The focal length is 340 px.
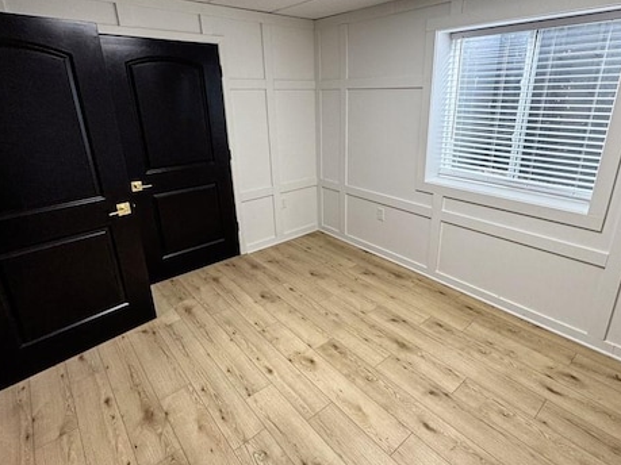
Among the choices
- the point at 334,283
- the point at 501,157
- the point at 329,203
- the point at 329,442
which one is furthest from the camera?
the point at 329,203

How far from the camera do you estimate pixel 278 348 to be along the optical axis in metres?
2.36

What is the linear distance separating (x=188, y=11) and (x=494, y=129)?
102 inches

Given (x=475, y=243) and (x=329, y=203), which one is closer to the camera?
(x=475, y=243)

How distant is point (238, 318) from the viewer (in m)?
2.68

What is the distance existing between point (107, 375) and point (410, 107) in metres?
2.89

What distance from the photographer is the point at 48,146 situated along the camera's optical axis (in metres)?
1.99

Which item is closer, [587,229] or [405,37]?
[587,229]

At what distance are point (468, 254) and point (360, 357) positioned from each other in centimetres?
123

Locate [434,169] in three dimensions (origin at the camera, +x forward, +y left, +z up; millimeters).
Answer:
(2825, -1082, 553)

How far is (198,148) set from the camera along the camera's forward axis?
3.07m

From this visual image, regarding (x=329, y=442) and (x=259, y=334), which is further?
(x=259, y=334)

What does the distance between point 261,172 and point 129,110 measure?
1305 millimetres

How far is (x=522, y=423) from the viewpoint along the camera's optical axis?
1.75 metres

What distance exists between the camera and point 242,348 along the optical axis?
2377mm

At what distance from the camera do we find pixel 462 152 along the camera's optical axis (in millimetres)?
2678

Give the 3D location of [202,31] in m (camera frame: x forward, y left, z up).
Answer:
(2.81, 0.90, 1.70)

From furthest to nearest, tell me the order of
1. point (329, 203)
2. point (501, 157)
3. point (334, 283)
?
point (329, 203) > point (334, 283) > point (501, 157)

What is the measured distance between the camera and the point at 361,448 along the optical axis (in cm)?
169

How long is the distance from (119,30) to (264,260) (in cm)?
226

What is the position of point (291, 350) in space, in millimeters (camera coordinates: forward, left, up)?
(2329, 114, -771)

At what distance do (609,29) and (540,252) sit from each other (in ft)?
4.55

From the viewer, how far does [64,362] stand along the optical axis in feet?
7.69
